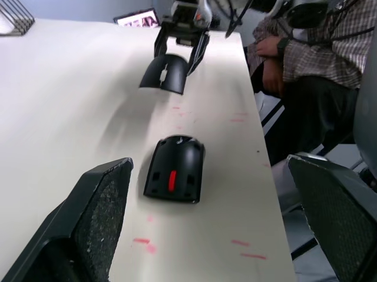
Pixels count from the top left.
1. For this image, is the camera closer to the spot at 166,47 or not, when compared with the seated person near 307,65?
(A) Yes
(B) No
A
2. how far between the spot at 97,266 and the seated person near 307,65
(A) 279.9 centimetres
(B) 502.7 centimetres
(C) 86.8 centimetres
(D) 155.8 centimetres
C
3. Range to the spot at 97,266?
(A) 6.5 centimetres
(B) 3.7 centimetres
A
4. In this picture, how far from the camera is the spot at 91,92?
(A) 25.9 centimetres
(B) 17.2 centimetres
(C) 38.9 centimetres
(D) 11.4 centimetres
C
